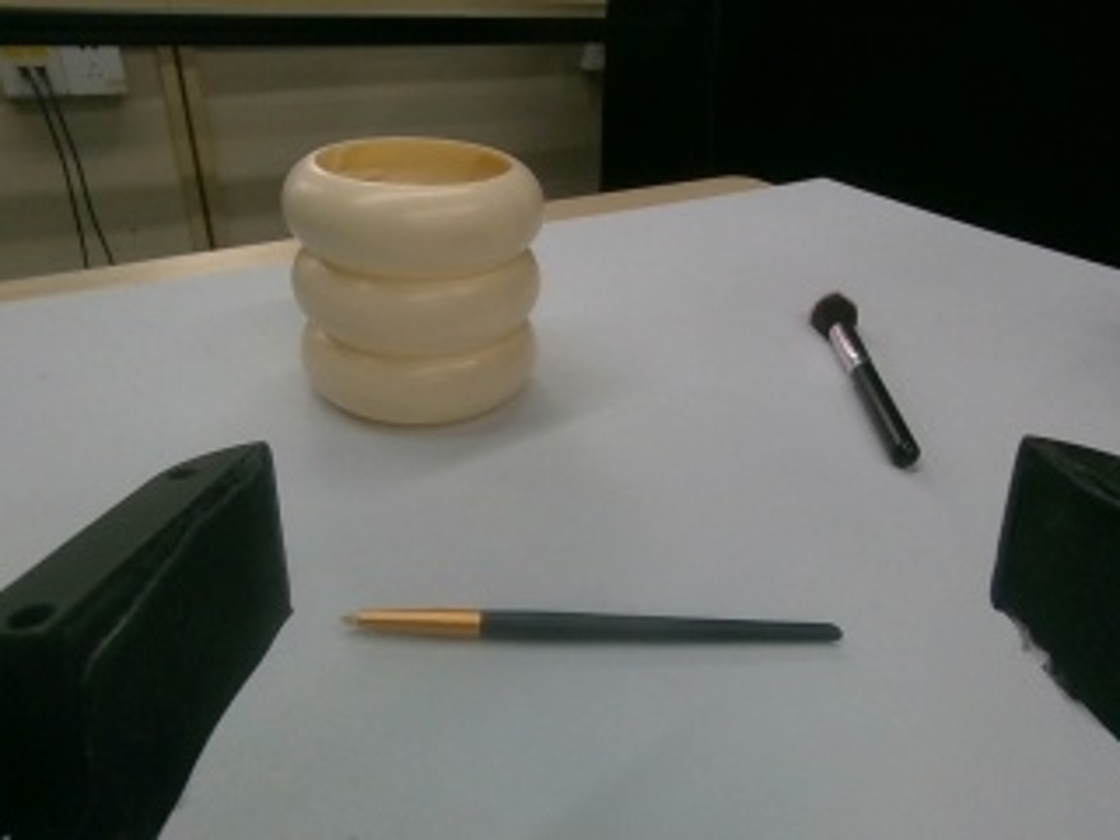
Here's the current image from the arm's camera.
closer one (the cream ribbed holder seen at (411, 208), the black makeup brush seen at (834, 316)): The cream ribbed holder
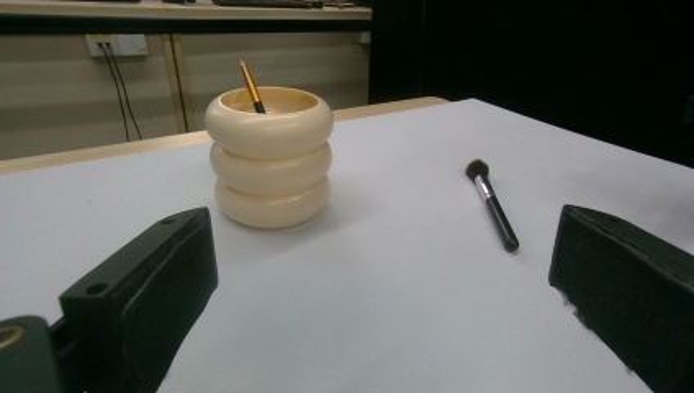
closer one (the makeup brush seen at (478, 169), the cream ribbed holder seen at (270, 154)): The cream ribbed holder
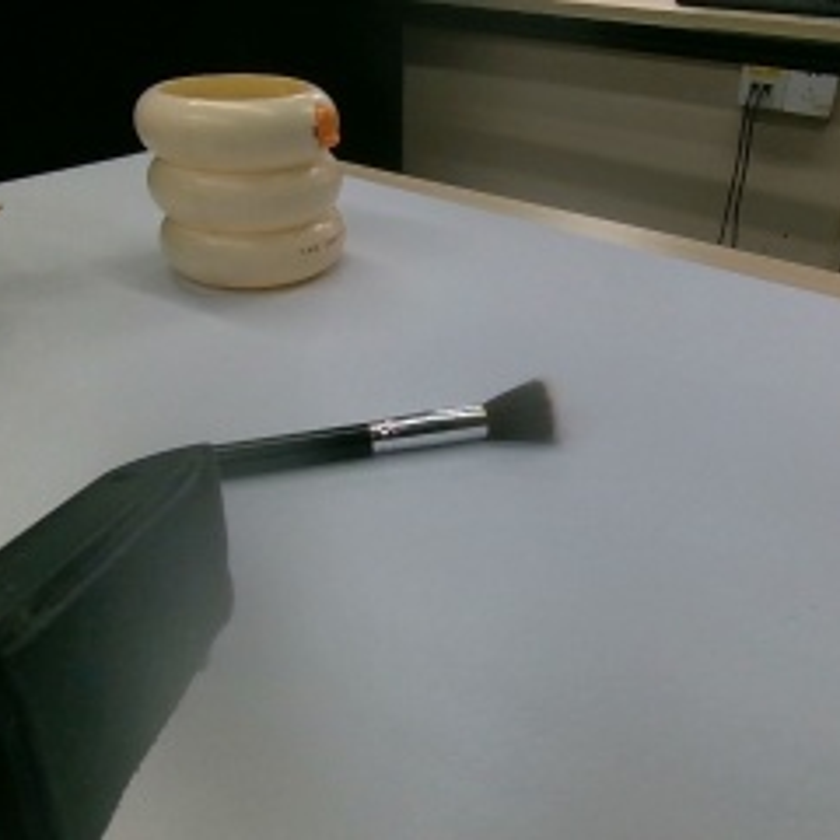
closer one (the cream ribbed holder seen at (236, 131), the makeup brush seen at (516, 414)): The makeup brush
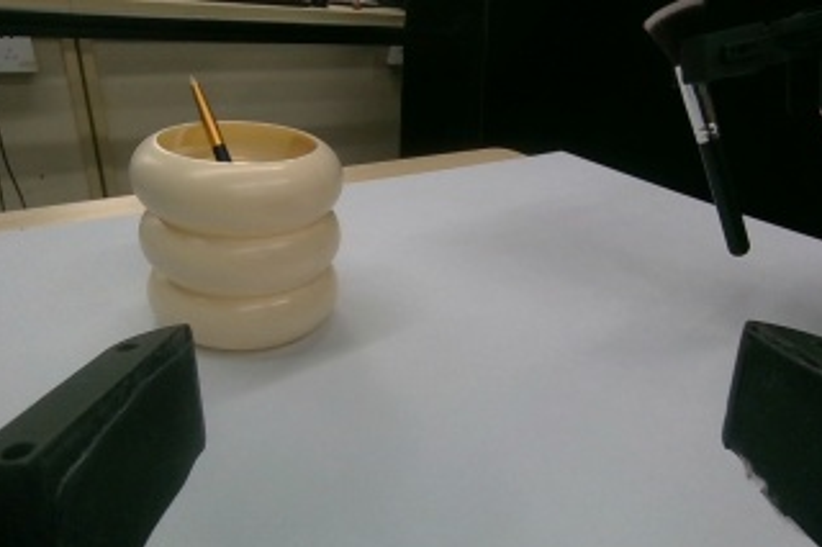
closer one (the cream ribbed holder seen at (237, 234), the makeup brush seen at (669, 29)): The cream ribbed holder
